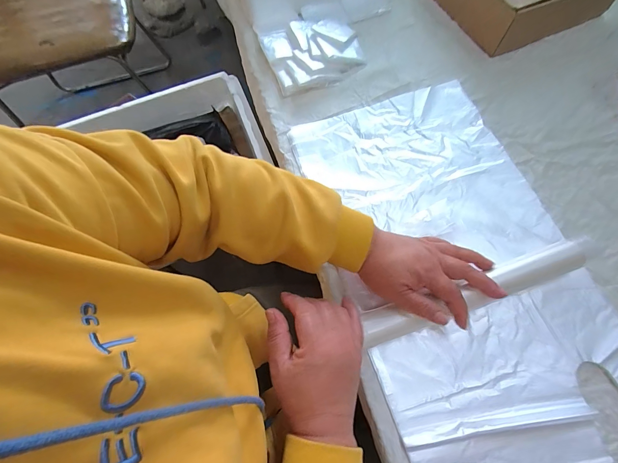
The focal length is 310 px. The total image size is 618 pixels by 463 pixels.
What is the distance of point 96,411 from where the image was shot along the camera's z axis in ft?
0.527

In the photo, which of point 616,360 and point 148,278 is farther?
point 616,360

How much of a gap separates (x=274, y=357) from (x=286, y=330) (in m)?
0.028

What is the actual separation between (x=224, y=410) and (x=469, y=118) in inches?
20.44

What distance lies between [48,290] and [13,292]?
0.016m

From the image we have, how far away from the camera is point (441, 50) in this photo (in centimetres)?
54.3

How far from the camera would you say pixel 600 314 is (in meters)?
0.377

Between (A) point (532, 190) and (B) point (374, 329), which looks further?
(A) point (532, 190)

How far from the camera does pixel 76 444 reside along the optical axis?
154mm

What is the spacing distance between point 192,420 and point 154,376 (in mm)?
46

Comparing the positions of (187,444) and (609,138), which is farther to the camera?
(609,138)

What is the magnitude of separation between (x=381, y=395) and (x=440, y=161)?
13.20 inches

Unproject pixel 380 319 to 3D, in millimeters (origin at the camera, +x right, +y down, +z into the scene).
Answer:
(84, 104, 364)

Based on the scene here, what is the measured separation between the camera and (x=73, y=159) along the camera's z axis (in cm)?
21.5

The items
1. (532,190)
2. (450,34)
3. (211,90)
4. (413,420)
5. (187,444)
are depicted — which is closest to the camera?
(187,444)

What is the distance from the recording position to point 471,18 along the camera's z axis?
0.552 m

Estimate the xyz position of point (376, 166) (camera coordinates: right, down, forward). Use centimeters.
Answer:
(10.2, -9.9, 47.2)

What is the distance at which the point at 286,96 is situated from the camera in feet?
1.743

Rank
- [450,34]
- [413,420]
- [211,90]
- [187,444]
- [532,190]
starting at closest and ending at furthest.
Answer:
[187,444] → [413,420] → [532,190] → [450,34] → [211,90]

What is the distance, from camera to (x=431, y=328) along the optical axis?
0.385 metres

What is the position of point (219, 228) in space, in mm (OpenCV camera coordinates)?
(-88, -3, 305)

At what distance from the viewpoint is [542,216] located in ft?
1.401

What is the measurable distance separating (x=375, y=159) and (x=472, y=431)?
14.44 inches
